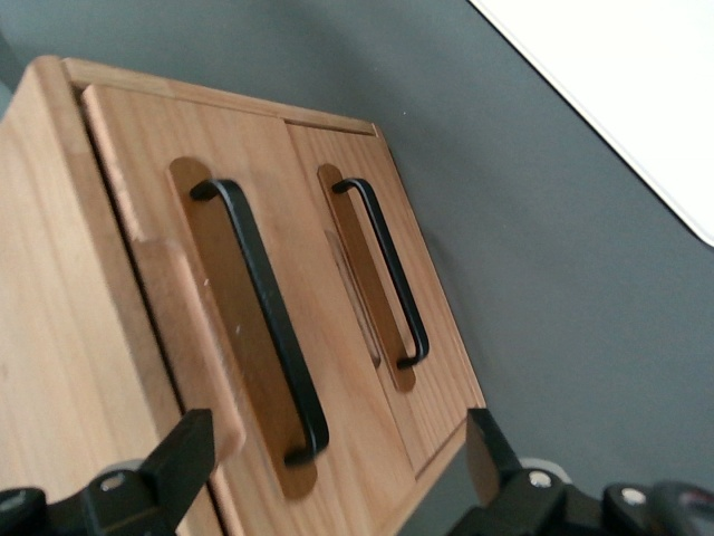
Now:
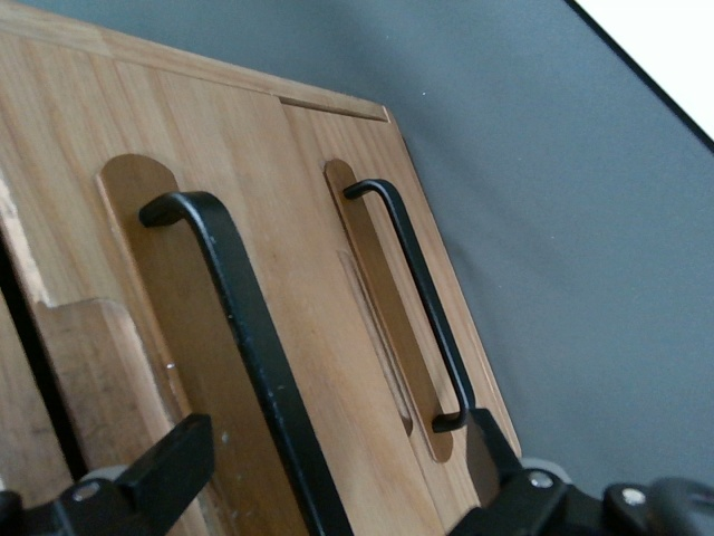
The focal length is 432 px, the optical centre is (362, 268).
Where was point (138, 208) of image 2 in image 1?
[190, 188]
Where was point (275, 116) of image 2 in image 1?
[280, 133]
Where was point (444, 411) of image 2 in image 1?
[408, 356]
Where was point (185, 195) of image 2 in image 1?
[218, 181]
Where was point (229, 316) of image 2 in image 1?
[241, 251]
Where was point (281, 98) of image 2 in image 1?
[286, 120]
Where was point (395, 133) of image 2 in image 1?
[381, 145]
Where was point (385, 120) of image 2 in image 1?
[373, 134]
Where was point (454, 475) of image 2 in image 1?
[416, 405]
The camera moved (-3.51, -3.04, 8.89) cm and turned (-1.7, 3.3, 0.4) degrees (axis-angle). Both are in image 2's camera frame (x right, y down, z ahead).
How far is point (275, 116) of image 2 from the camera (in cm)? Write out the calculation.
Match in image 1: (280, 133)
Lens distortion: small
Corrected for the turn = (280, 133) rotated by (1.7, -3.3, -0.4) degrees = (252, 118)
Parallax in x = 252 - 275 = -23 px
Pixels from centre = 252 - 362 = -110 px
Depth = (focal length · move right - pixels from centre · move ahead) / parallax = (432 · (-3.51) - (-110) · 8.89) / (-23) = (-1516.32 - (-977.9)) / (-23) = -538.42 / (-23) = 23.4 cm
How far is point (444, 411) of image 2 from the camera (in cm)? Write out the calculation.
Match in image 1: (408, 356)
Lens distortion: small
Corrected for the turn = (408, 356) rotated by (1.7, -3.3, -0.4) degrees = (383, 342)
Parallax in y = 342 - 411 = -69 px
Pixels from centre = 342 - 268 = 74 px
Depth = (focal length · move down - pixels from centre · move ahead) / parallax = (432 · (-3.04) - 74 · 8.89) / (-69) = (-1313.28 - 657.86) / (-69) = -1971.14 / (-69) = 28.6 cm
